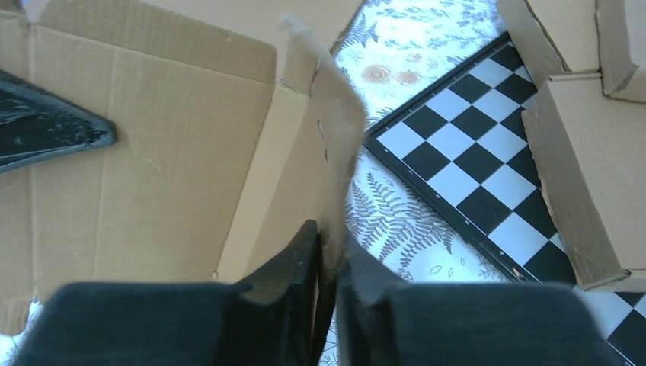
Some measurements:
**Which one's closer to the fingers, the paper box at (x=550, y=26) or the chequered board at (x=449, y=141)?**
the chequered board

